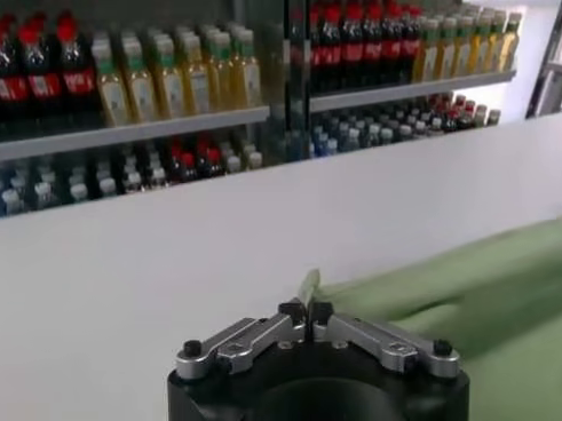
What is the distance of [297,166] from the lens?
0.589 metres

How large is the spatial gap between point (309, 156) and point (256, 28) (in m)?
0.380

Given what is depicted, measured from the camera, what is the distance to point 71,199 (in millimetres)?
1031

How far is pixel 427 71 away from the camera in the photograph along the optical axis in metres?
1.266

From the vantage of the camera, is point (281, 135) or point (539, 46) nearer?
point (281, 135)

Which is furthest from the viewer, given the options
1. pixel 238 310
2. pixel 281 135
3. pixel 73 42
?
pixel 281 135

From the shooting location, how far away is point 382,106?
1.484 metres

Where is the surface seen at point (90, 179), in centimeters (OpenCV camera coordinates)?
(-56.0, -9.2, 111.0)

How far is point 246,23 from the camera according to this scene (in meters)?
1.135

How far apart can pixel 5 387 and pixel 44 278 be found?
0.123 m

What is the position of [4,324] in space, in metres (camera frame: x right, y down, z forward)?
(-0.243, 0.100, 0.327)

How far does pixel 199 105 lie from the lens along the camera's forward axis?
3.362 ft

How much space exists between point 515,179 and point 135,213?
1.763 ft

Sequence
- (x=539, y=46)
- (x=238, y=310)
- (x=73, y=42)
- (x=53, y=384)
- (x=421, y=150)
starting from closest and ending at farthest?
(x=53, y=384) → (x=238, y=310) → (x=421, y=150) → (x=73, y=42) → (x=539, y=46)

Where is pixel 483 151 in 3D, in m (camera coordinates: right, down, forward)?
(0.341, -0.099, 0.633)

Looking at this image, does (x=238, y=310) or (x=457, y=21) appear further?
(x=457, y=21)

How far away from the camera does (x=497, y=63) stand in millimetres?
1362

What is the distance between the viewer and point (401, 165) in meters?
0.590

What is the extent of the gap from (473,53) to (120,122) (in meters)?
1.170

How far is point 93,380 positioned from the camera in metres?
0.281

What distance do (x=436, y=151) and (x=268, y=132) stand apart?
61.4 centimetres

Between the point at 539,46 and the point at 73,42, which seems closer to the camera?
the point at 73,42

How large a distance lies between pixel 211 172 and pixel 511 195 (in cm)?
79.2
